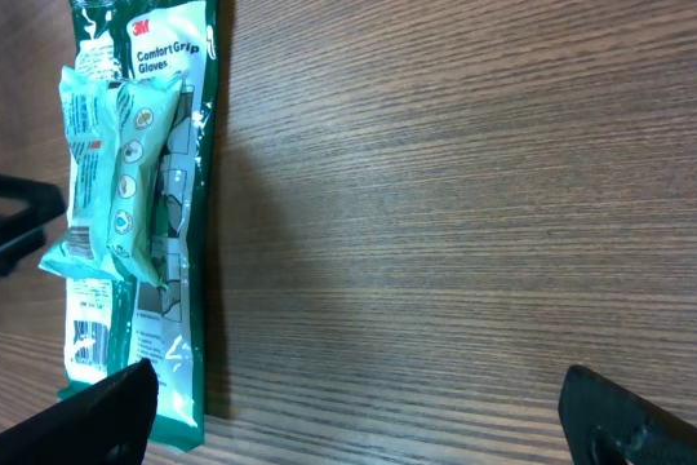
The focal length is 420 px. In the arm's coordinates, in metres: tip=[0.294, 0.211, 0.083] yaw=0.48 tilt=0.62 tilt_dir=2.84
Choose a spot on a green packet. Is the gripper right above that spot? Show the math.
Green packet: at (146, 39)
Where the gripper would land: (458, 311)
Error right in the picture ≈ -0.183 m
Error up in the picture ≈ 0.147 m
Picture right, in the arm's axes = (cos(yaw), sin(yaw)) = (cos(0.48), sin(0.48)) = (0.887, 0.462)
Picture up, in the arm's axes = (-sin(yaw), cos(yaw)) = (-0.462, 0.887)
Move = error right · picture right + error up · picture up = -0.183 · (0.887, 0.462) + 0.147 · (-0.462, 0.887) = (-0.230, 0.046) m
New position = tip + move = (0.294, 0.211) + (-0.230, 0.046) = (0.064, 0.257) m
Distance to move = √((-0.230)² + 0.046²) = 0.235 m
Lined up (within 0.02 m)? 0.235 ≥ 0.02, so no
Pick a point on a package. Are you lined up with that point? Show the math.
Package: at (118, 111)
Where the gripper would land: (458, 311)
Error right in the picture ≈ -0.181 m
Error up in the picture ≈ 0.099 m
Picture right, in the arm's axes = (cos(yaw), sin(yaw)) = (cos(0.48), sin(0.48)) = (0.887, 0.462)
Picture up, in the arm's axes = (-sin(yaw), cos(yaw)) = (-0.462, 0.887)
Move = error right · picture right + error up · picture up = -0.181 · (0.887, 0.462) + 0.099 · (-0.462, 0.887) = (-0.206, 0.004) m
New position = tip + move = (0.294, 0.211) + (-0.206, 0.004) = (0.088, 0.215) m
Distance to move = √((-0.206)² + 0.004²) = 0.206 m
Lined up (within 0.02 m)? 0.206 ≥ 0.02, so no
